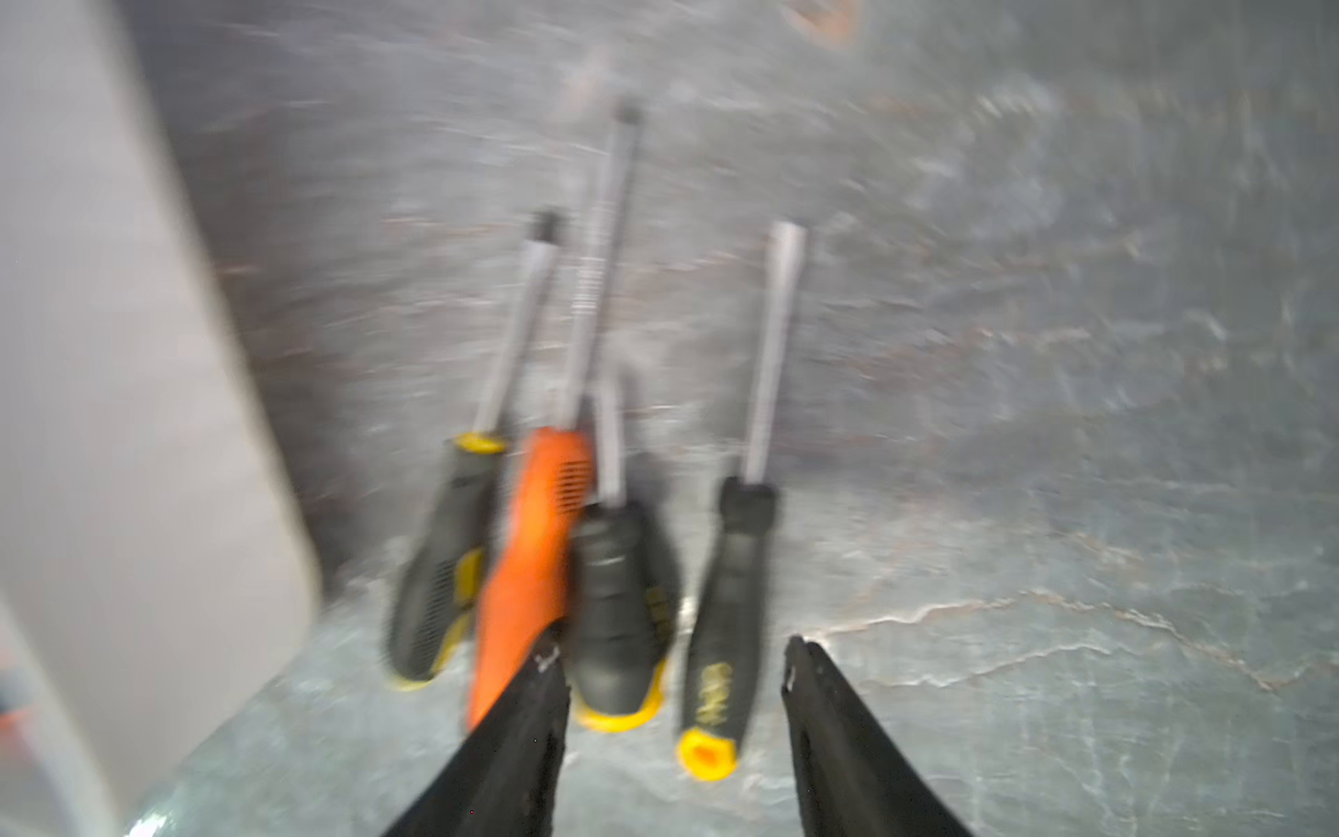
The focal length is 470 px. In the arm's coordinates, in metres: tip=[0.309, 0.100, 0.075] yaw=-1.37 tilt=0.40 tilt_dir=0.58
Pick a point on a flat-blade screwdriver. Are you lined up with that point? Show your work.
Flat-blade screwdriver: pixel (625, 600)
Going straight down, the gripper lands at: (700, 566)
Gap right in the image: about -0.022 m
Gap up in the image: about -0.008 m
Image right, in the arm's axes = (cos(yaw), sin(yaw)) = (cos(-1.37), sin(-1.37)) = (0.199, -0.980)
Image up, in the arm's axes = (-sin(yaw), cos(yaw)) = (0.980, 0.199)
Move = gap right * image right + gap up * image up = -0.022 * (0.199, -0.980) + (-0.008) * (0.980, 0.199) = (-0.012, 0.020) m
Goal = tip + move = (0.309, 0.100) + (-0.012, 0.020) = (0.297, 0.120) m
Distance to move = sqrt((-0.012)^2 + 0.020^2) = 0.023 m
Lined up (within 0.02 m)? 0.023 >= 0.02, so no
